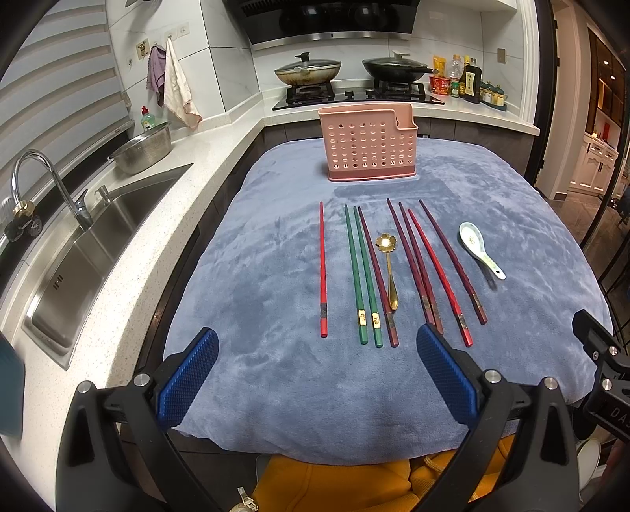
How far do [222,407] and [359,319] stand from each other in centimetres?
17.8

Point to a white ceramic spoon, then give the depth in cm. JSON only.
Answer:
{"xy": [478, 250], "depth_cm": 28.7}

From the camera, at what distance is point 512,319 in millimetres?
214

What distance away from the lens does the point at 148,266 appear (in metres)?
0.299

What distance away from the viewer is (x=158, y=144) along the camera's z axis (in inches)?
25.57

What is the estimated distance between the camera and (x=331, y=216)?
391 mm

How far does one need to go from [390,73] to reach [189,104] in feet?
2.879

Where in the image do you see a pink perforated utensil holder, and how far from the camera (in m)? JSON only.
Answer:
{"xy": [368, 144], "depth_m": 0.412}

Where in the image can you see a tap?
(60, 183)

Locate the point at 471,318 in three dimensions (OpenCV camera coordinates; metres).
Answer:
(0.181, 0.073, 0.232)

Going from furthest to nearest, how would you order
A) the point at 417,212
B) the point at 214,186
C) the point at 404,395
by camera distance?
the point at 214,186 → the point at 417,212 → the point at 404,395

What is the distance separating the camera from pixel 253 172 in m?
0.581

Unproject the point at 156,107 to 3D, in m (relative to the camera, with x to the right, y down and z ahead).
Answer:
(-0.684, -0.638, 0.728)

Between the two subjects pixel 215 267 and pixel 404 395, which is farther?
pixel 215 267

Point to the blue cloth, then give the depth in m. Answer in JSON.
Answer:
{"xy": [268, 276], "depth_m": 0.316}

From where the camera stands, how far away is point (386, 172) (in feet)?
1.496

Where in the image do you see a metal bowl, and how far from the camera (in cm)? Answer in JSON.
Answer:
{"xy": [144, 148], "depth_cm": 61.1}

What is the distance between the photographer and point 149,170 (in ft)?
2.120

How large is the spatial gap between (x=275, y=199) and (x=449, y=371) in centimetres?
43.3

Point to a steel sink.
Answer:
(91, 252)

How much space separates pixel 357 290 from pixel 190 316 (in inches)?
8.74

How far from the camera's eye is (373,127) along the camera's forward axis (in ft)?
1.266

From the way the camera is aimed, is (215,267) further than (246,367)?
Yes
